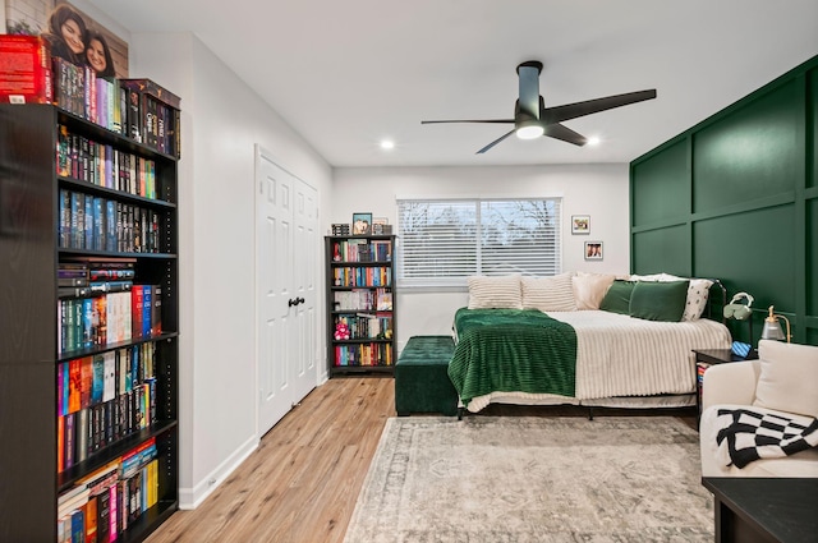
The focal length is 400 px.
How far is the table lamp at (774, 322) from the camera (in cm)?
255.1
